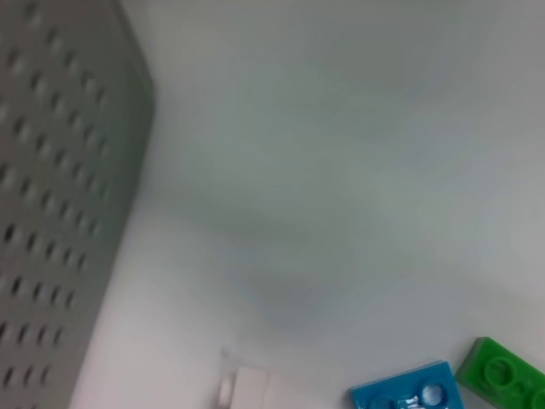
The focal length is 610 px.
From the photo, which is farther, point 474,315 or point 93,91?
point 474,315

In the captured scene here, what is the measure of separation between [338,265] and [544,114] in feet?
0.29

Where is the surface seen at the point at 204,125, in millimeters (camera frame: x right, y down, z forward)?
(-24, -28, 216)

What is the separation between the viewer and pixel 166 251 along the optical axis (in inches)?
8.11

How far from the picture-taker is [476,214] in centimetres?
20.3

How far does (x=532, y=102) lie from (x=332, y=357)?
111 millimetres

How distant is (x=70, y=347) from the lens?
6.92 inches

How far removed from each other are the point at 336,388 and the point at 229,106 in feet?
0.33

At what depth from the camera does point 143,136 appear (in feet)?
0.67

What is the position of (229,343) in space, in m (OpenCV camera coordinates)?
(-0.014, 0.045, 0.198)

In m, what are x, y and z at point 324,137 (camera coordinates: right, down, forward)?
(0.018, -0.023, 0.212)

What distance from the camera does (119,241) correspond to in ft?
0.66

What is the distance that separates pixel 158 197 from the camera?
21.0 centimetres

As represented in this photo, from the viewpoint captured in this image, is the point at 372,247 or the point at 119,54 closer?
the point at 119,54

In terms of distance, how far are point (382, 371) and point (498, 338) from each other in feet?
0.12

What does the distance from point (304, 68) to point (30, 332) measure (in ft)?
0.41

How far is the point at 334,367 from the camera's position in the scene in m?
0.20

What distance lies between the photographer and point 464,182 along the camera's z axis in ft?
0.68

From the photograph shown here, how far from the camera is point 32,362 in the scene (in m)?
0.15

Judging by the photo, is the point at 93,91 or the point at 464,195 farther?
the point at 464,195

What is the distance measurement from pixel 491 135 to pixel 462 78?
0.075ft
